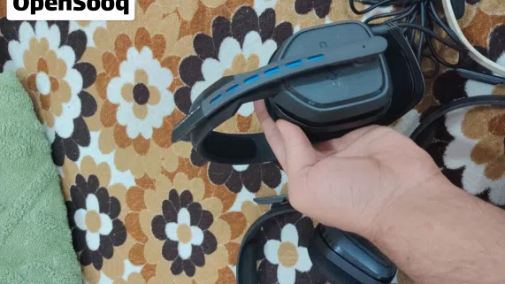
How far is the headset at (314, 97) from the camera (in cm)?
38.5
